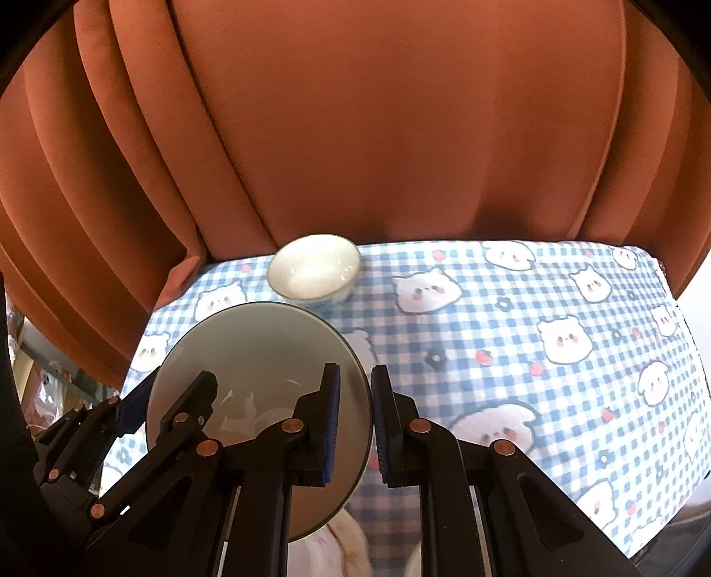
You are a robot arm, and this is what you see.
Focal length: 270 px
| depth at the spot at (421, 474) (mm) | 65 |
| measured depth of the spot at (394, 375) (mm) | 319 |
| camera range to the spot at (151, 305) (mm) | 494 |
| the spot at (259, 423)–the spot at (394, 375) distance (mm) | 201 |
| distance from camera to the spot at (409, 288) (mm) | 400 |
